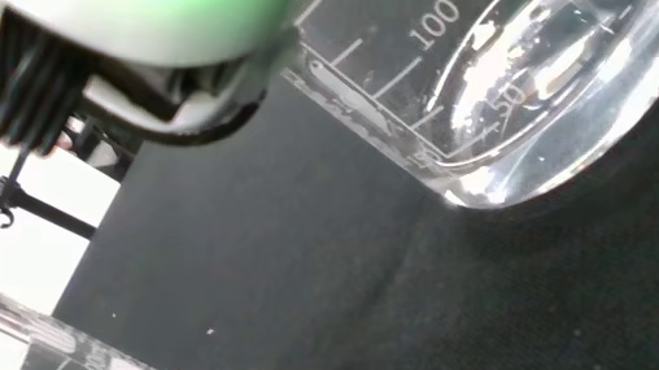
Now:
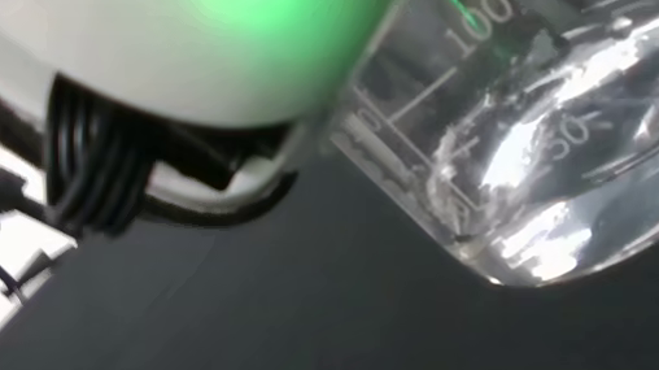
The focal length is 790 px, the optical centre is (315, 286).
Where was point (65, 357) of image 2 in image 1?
[143, 216]
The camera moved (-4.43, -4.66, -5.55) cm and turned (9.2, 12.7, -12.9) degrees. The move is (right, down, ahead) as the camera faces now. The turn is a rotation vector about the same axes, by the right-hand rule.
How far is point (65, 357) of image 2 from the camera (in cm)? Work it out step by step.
In image 1: (143, 216)
Lens distortion: small
Without the rotation = (143, 216) rotated by (-9.2, -12.7, 12.9) degrees = (-43, 282)
Disparity in x = -43 − 65 = -108 px
Pixels from centre = -43 − 315 = -358 px
Depth = (focal length × move right − pixels from centre × move ahead) ÷ disparity = (790 × (-4.43) − (-358) × (-5.55)) ÷ (-108) = (-3499.7 − 1986.9) ÷ (-108) = -5486.6 ÷ (-108) = 50.8 cm
